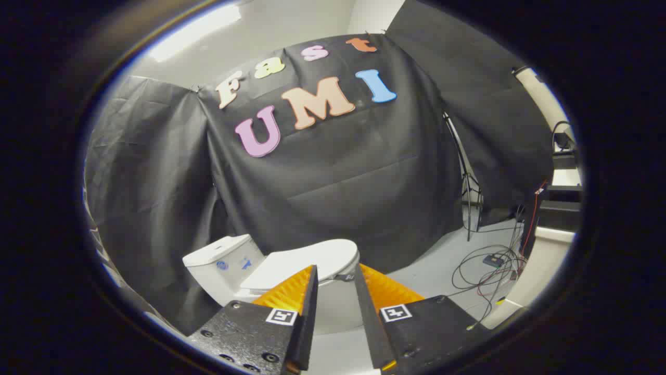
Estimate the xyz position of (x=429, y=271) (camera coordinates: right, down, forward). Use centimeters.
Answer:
(44.9, 45.3, 63.7)

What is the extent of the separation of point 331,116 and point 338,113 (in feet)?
0.14

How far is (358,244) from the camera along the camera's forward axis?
860 millimetres

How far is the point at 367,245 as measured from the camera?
862 millimetres

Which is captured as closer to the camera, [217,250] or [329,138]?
[217,250]

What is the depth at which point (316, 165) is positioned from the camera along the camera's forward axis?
824mm

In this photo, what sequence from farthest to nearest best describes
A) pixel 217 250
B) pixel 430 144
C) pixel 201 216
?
pixel 430 144 > pixel 201 216 > pixel 217 250

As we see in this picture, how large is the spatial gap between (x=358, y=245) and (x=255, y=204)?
2.048ft

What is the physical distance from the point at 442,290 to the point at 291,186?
0.91 metres

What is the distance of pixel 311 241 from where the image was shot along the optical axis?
86.7 cm

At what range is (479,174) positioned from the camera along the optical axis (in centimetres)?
69.0

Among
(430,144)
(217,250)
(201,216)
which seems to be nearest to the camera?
(217,250)

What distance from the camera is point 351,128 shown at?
794 mm

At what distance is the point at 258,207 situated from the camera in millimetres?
859

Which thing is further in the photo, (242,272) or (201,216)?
(201,216)

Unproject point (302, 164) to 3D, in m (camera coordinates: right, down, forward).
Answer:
(-0.182, -0.155, 0.828)

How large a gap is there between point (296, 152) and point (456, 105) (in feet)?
3.14

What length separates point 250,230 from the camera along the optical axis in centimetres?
87.8

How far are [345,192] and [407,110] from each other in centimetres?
61.7

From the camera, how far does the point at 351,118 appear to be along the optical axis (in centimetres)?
78.8

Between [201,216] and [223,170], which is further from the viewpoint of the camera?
[223,170]

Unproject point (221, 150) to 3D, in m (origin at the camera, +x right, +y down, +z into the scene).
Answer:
(-0.754, -0.300, 0.867)

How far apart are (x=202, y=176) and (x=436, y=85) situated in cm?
154.1
